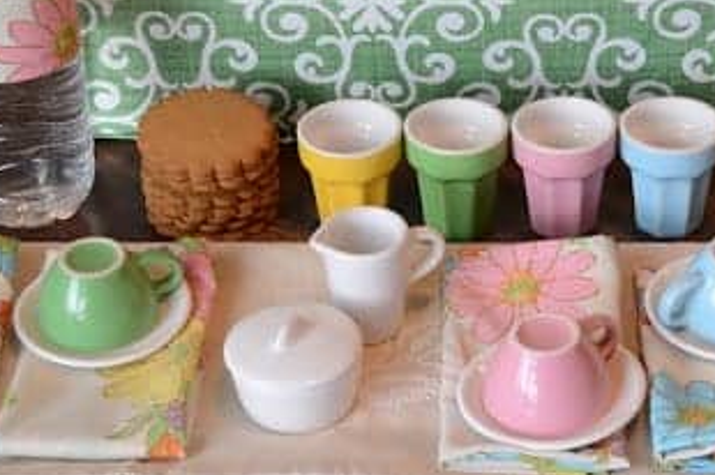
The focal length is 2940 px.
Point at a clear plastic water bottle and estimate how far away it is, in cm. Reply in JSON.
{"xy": [8, 44], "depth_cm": 144.0}
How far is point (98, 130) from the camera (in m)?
1.565
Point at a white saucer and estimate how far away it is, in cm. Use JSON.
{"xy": [582, 439], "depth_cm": 132.1}
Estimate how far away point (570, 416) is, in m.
1.322
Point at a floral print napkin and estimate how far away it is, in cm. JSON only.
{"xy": [494, 312], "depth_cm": 140.0}
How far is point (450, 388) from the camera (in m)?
1.360
